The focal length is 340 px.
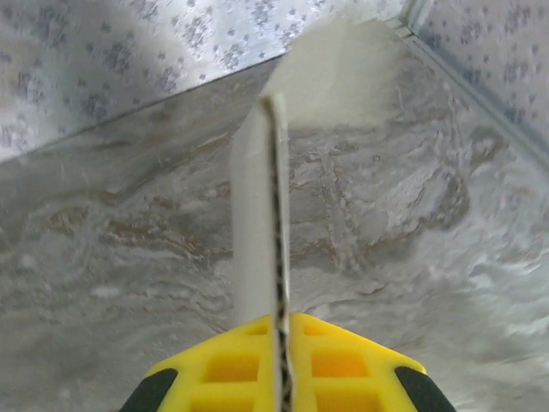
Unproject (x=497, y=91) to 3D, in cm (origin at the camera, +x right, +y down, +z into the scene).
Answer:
(43.6, -23.0, 66.4)

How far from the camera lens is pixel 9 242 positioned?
435 mm

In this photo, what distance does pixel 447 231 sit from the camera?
19.61 inches

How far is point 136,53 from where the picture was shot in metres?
0.467

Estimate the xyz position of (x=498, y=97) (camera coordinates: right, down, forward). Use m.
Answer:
(0.440, -0.218, 0.666)

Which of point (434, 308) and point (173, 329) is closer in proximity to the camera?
point (173, 329)

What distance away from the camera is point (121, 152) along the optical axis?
50.7 centimetres

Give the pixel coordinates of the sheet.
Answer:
(253, 215)

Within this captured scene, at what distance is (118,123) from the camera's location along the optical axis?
0.529 metres

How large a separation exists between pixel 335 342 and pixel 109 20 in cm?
48.1

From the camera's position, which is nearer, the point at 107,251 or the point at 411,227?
the point at 107,251

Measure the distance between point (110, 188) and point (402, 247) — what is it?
428mm

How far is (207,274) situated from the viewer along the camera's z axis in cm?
44.0

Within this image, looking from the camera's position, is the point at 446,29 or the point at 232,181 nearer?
the point at 232,181

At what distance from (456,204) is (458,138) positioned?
5.21 inches

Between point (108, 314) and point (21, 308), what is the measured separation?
0.103 meters

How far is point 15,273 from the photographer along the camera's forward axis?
419 mm

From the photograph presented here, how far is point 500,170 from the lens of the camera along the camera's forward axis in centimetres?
55.6
